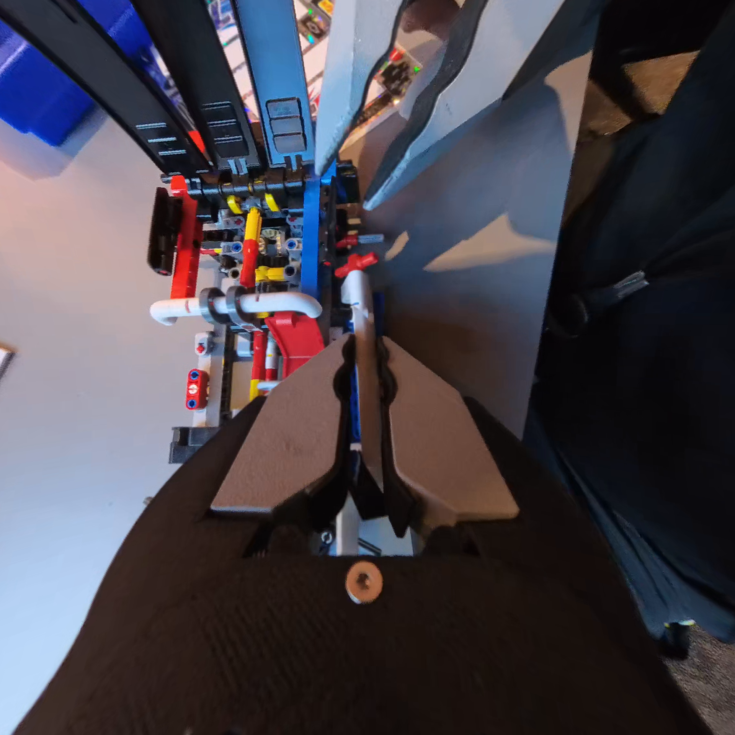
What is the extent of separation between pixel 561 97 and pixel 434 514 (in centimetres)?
27.7

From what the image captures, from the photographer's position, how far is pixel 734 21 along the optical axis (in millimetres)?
149

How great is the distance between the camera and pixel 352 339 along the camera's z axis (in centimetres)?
12.6

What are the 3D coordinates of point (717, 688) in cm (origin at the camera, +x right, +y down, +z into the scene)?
(74.4, 68.2, 65.6)

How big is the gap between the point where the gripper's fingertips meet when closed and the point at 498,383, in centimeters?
8.5

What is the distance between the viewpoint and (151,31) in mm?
106

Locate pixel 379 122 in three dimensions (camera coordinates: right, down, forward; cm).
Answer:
(0.9, -17.1, 21.4)

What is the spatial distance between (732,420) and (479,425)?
153 mm

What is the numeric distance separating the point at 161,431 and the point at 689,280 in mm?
302

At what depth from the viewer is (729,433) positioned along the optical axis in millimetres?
147

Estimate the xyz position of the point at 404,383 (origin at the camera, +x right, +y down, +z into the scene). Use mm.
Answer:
(12, 5, 101)

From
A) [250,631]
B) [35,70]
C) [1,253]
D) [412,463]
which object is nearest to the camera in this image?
[250,631]

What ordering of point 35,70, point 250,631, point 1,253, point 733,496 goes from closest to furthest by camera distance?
1. point 250,631
2. point 733,496
3. point 35,70
4. point 1,253

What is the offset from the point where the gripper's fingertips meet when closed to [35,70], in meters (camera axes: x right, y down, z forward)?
(-0.210, -0.173, 0.043)

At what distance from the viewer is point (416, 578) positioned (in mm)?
50

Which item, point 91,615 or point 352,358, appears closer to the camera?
point 91,615

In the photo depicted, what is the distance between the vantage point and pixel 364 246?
0.659ft

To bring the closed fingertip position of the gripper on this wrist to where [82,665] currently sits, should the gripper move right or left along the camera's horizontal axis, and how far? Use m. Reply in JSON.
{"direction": "left", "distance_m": 0.041}

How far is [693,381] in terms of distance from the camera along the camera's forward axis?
157 mm

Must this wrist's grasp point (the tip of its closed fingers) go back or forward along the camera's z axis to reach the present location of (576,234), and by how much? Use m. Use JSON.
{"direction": "forward", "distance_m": 0.058}

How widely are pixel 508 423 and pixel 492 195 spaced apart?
0.473ft

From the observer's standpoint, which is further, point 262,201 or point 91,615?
point 262,201

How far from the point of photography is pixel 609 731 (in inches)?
1.45

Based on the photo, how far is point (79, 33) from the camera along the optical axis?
0.302ft

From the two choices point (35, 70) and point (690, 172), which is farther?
point (35, 70)

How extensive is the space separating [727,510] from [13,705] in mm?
400

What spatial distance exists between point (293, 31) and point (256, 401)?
0.135 metres
